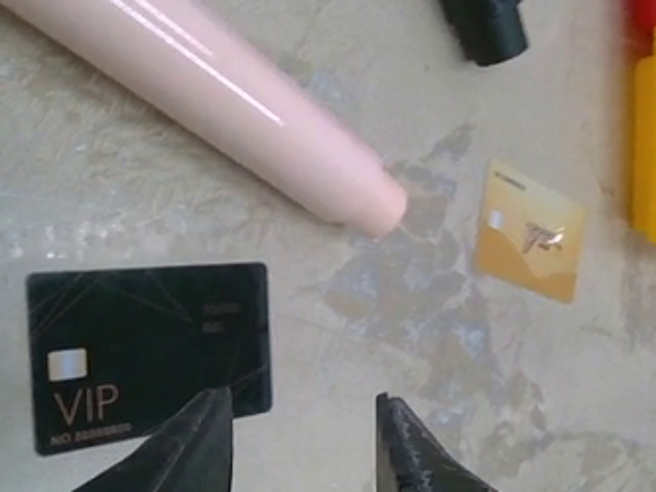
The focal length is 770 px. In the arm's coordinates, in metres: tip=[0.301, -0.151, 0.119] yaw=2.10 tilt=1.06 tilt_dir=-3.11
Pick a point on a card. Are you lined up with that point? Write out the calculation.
Card: at (127, 343)
Where the gripper would land if lowered straight down: (78, 371)
Offset right in the image ≈ 0.015 m
Offset up in the image ≈ 0.008 m
Image right, in the arm's axes = (cos(yaw), sin(yaw)) = (cos(2.10), sin(2.10)) = (-0.505, 0.863)
Image up, in the arm's axes = (-sin(yaw), cos(yaw)) = (-0.863, -0.505)
Move = offset right × image right + offset up × image up = 0.015 × (-0.505, 0.863) + 0.008 × (-0.863, -0.505) = (-0.014, 0.009) m
New position = tip + move = (0.301, -0.151) + (-0.014, 0.009) = (0.287, -0.142) m
Length of the move = √((-0.014)² + 0.009²) = 0.017 m
Lined up (within 0.02 m)? 0.017 < 0.02, so yes
